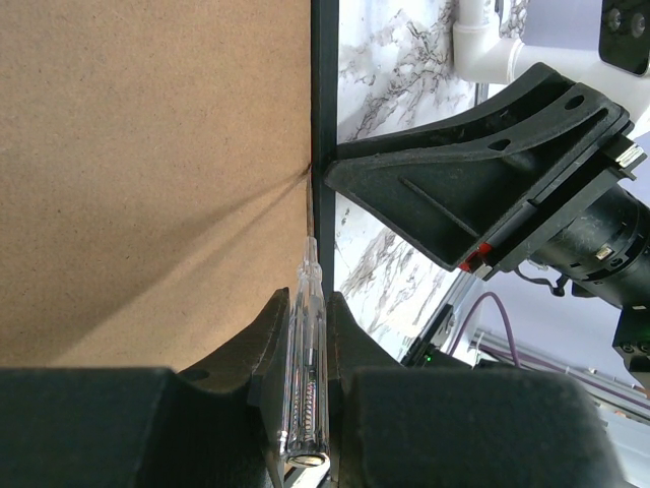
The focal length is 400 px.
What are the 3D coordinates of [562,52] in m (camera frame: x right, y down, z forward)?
(0.173, -0.145, 0.291)

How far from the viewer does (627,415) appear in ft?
2.318

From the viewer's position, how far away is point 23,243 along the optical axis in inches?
4.32

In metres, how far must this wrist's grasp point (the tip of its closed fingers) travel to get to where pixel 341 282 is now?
0.145

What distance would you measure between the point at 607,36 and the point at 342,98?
136 mm

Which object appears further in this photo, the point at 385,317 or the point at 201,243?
the point at 385,317

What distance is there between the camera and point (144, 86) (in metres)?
0.122

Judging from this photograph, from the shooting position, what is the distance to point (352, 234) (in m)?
0.283

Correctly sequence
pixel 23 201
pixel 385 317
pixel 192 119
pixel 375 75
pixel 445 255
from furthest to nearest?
pixel 385 317 > pixel 375 75 > pixel 445 255 > pixel 192 119 > pixel 23 201

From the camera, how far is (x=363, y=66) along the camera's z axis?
230 millimetres

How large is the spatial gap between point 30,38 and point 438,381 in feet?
0.400

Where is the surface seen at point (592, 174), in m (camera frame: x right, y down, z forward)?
(0.117, -0.033, 0.174)

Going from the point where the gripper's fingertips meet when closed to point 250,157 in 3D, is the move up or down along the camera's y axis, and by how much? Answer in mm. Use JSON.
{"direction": "up", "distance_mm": 57}

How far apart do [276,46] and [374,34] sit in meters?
0.094

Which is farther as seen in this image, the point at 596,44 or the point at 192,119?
the point at 596,44

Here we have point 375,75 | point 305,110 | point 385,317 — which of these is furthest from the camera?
point 385,317

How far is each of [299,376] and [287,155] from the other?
0.353 feet

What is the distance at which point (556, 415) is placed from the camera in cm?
3.1

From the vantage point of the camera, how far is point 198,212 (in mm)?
155

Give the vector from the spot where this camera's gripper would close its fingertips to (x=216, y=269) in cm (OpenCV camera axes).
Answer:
(-4.2, -1.0, 2.4)

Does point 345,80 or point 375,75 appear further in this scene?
point 375,75

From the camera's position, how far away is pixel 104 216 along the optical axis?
0.126 m

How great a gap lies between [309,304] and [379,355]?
2.13 inches

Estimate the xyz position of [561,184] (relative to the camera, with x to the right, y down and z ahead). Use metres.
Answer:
(0.107, -0.030, 0.182)

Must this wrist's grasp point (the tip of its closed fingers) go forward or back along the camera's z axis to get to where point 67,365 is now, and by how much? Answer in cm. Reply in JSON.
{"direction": "back", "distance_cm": 1.8}

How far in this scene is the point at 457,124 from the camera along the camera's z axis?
0.206 metres

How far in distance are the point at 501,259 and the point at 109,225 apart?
17.2 cm
